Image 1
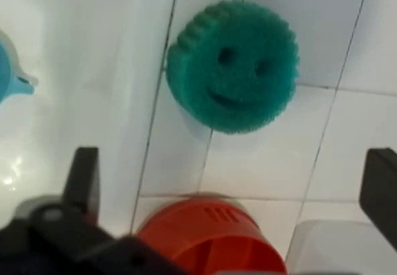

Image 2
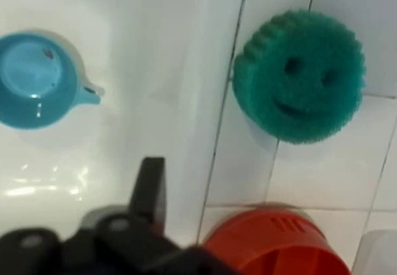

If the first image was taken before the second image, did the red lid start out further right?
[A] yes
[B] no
[B] no
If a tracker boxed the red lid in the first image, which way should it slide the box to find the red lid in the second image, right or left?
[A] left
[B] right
[B] right
